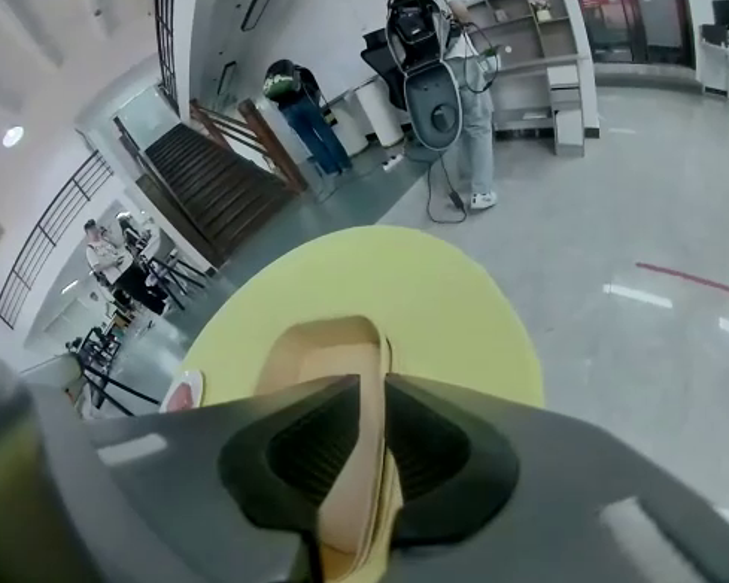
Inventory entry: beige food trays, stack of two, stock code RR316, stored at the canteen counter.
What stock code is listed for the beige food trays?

RR316

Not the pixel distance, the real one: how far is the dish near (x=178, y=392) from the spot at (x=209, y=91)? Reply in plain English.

~5.16m

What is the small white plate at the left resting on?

The round table

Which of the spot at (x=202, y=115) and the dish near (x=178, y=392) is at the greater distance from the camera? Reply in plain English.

It would be the spot at (x=202, y=115).

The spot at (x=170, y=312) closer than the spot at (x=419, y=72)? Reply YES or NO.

NO

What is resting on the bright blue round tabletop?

The round tabletop is yellow-green, not blue.

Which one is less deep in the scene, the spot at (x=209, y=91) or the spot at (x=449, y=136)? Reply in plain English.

The spot at (x=449, y=136), it seems.

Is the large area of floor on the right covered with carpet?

No, it is a smooth, shiny grey floor.

